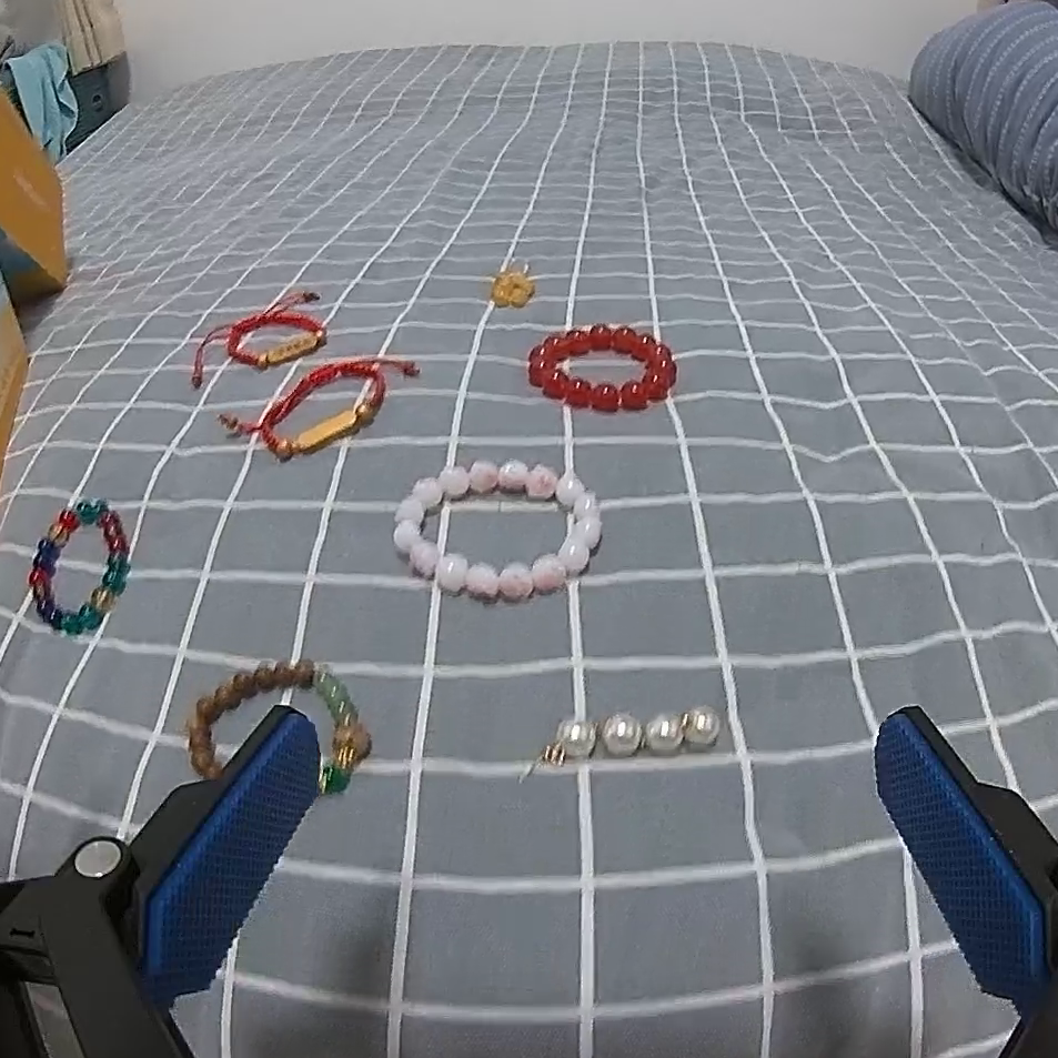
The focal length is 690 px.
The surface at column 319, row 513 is zero centimetres above the bed.
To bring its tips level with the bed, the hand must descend seven centimetres.
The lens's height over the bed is nineteen centimetres.
